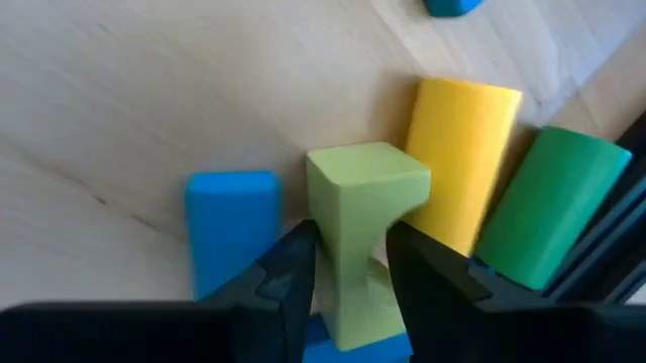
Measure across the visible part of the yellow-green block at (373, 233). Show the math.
True span ≈ 6.8 cm
Opposite edges: (366, 144), (382, 339)
Apparent span = sqrt((382 - 366)^2 + (339 - 144)^2) = 196 px
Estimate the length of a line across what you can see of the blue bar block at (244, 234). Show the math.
True span ≈ 2.6 cm
Opposite edges: (189, 236), (277, 233)
Apparent span = sqrt((277 - 189)^2 + (236 - 233)^2) = 88 px
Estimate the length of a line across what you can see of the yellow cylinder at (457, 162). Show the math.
True span ≈ 3.0 cm
Opposite edges: (406, 146), (497, 175)
Apparent span = sqrt((497 - 406)^2 + (175 - 146)^2) = 96 px
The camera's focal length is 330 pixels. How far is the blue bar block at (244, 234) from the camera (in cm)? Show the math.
Depth = focal length * true span / apparent span = 330 * 2.6 / 88 = 9.8 cm
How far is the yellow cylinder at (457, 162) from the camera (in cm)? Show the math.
Depth = focal length * true span / apparent span = 330 * 3.0 / 96 = 10.3 cm
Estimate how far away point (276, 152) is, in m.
0.11
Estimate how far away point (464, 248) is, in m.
0.11
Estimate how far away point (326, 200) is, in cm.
9.7
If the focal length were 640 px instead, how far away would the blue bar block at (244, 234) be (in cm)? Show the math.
Depth = focal length * true span / apparent span = 640 * 2.6 / 88 = 18.9 cm
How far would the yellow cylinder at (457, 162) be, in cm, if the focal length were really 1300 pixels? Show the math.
Depth = focal length * true span / apparent span = 1300 * 3.0 / 96 = 40.6 cm
